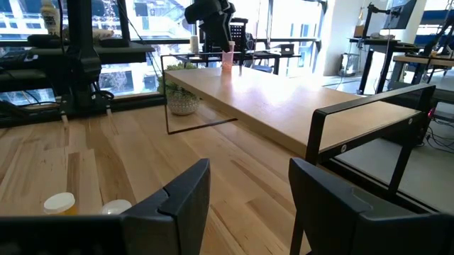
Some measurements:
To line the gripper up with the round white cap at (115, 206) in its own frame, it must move 10.9 cm down.
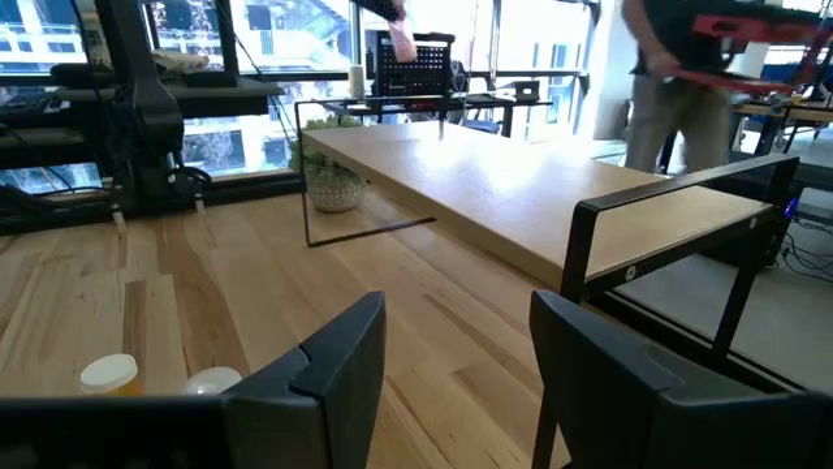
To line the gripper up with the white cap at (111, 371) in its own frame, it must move 10.4 cm down.
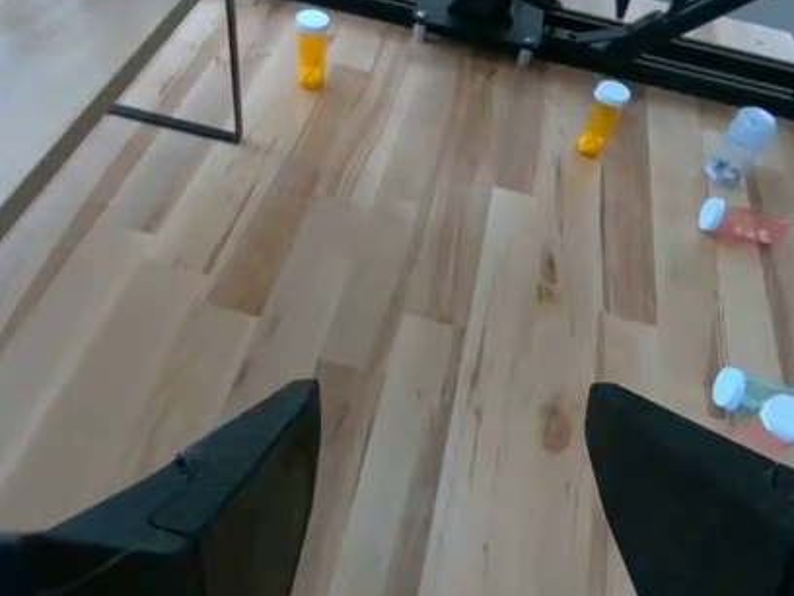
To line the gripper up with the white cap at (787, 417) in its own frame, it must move 11.9 cm down.
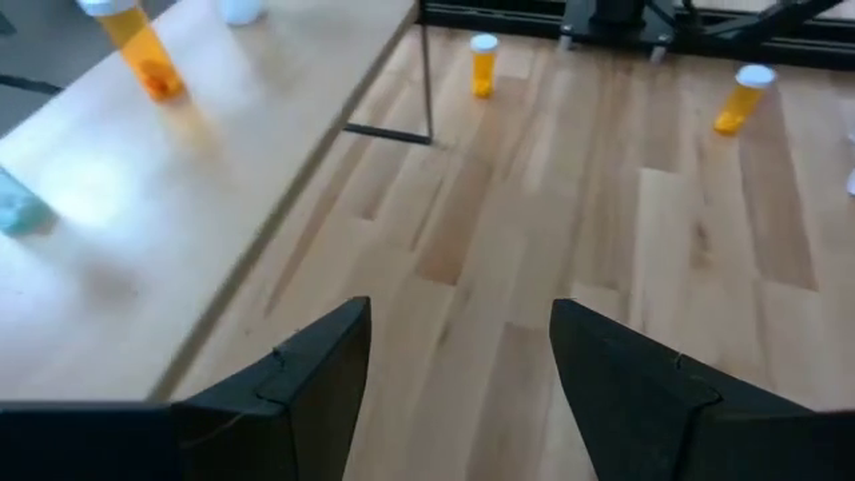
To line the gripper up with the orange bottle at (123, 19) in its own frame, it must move 9.1 cm up.
